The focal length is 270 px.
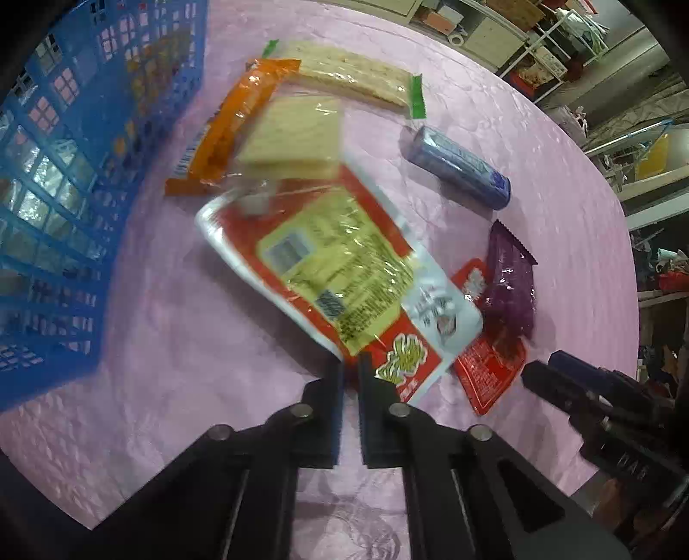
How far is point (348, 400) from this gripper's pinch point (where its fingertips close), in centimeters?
2.2

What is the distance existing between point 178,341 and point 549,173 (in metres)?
0.38

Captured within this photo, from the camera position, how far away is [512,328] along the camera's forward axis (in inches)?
6.00

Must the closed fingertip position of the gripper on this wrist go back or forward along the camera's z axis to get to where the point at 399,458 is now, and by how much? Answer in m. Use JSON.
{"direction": "back", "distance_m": 0.066}

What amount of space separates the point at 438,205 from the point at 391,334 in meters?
0.09

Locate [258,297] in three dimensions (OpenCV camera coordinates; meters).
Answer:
(-0.043, 0.004, 0.121)

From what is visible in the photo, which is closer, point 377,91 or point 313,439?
point 313,439

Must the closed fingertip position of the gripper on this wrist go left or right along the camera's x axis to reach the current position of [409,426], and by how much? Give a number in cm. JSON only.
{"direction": "right", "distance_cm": 1.9}

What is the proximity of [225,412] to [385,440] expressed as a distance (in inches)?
3.13

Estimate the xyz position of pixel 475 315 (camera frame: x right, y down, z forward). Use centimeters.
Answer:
(7.5, 1.5, 14.4)

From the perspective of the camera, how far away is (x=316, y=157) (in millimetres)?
116

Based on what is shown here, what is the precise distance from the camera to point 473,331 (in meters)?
0.14

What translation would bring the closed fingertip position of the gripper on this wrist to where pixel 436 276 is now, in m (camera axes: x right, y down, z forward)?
(0.049, -0.042, 0.011)

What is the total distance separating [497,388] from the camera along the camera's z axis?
14.6 centimetres

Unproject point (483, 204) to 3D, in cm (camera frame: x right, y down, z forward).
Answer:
(10.2, -6.4, 17.4)

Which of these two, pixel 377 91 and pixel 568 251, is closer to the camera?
pixel 377 91

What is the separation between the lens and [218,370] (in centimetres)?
10.9

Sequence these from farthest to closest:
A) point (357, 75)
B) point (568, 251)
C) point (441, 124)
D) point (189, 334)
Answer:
point (568, 251)
point (441, 124)
point (357, 75)
point (189, 334)

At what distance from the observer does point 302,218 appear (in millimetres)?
125

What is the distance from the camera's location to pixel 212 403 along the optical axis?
0.346 ft

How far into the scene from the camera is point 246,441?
0.06 meters

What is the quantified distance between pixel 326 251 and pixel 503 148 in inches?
8.52

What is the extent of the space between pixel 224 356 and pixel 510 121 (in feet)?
1.16

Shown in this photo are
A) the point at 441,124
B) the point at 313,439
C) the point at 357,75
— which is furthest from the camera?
the point at 441,124

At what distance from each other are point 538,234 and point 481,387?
0.498 ft

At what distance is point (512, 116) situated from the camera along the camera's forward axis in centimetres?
22.7

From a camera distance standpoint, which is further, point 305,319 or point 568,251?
point 568,251
